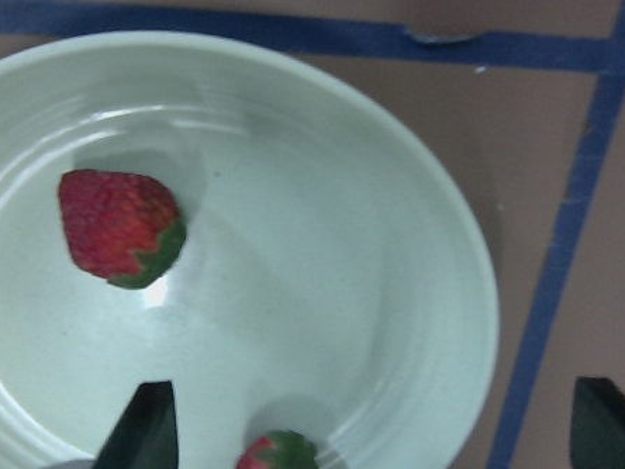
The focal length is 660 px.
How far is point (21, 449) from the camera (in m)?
0.231
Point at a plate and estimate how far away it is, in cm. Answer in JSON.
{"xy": [324, 309], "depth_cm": 21.7}
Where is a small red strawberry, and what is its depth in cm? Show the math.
Location: (124, 228)
Edge pixels: (64, 228), (185, 228)
Apparent span = 185 - 64 = 121 px
Actual span ≈ 3.3 cm
Distance from the camera = focal length × actual span / apparent span = 660 × 3.3 / 121 = 18.0 cm
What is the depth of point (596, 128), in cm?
19.9
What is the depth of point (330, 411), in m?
0.236
